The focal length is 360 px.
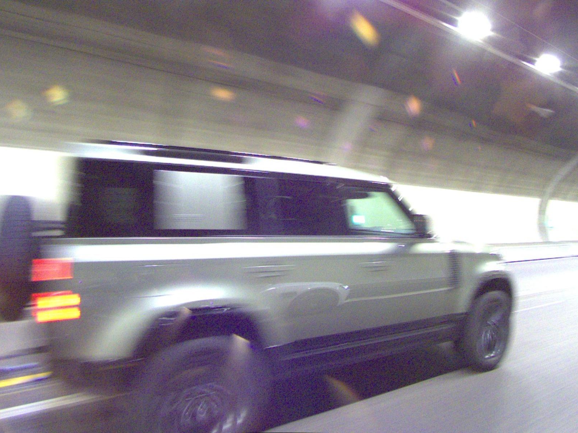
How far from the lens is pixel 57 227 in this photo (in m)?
1.84

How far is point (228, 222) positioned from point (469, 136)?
17.4 m

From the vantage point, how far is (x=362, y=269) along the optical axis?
9.06 feet

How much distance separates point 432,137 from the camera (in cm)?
1695

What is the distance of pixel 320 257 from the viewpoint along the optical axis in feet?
8.44

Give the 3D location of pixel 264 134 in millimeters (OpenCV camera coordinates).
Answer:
(-866, -2874, 12880)

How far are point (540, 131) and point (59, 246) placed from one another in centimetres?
2410

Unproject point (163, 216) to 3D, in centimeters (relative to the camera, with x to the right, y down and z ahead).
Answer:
(-76, 0, 215)

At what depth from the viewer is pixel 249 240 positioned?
7.66 ft

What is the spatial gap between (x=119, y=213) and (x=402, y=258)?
2262 millimetres

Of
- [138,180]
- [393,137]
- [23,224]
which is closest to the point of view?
[23,224]

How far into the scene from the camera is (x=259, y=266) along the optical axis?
7.53ft

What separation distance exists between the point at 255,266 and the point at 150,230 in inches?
26.6

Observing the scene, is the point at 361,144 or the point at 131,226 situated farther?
the point at 361,144

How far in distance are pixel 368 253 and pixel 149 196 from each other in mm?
1703

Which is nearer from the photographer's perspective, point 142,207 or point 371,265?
point 142,207

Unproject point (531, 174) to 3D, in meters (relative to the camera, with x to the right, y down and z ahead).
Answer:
(15.76, -2.62, 23.38)

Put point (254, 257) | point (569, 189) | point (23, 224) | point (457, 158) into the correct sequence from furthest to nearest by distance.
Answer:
point (569, 189) > point (457, 158) > point (254, 257) > point (23, 224)

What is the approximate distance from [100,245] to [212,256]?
613 mm

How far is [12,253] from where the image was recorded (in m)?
1.65

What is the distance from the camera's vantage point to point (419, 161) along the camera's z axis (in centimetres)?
1765

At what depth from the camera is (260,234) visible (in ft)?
8.14

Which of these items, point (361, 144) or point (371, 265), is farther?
point (361, 144)
